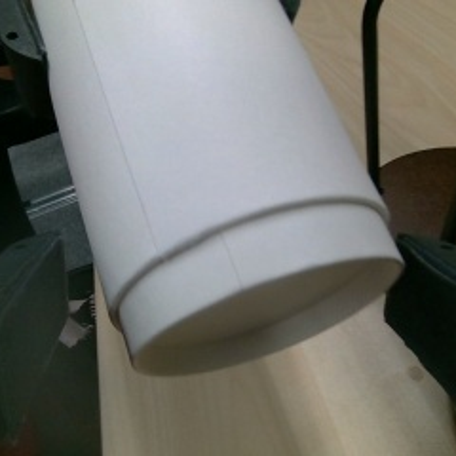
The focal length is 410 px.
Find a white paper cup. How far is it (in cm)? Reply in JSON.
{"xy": [232, 209], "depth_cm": 7.2}
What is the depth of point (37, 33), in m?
0.112
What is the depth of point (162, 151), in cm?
7.9
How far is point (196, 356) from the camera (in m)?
0.096
